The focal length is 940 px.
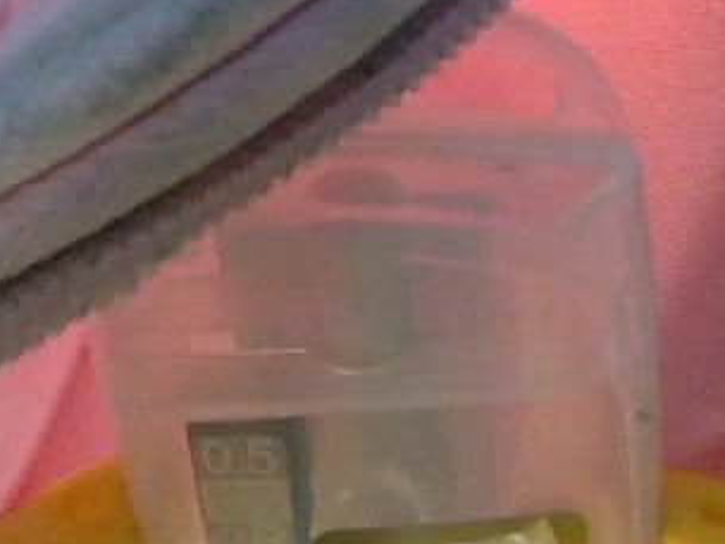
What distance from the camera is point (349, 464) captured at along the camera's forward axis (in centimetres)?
8.8

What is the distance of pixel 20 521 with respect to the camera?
0.083m

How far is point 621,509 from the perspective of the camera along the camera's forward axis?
84 mm

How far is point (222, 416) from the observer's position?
87 millimetres

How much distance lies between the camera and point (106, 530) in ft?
0.265

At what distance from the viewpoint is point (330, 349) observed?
8.7 centimetres

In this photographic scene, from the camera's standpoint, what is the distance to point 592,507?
0.090 metres
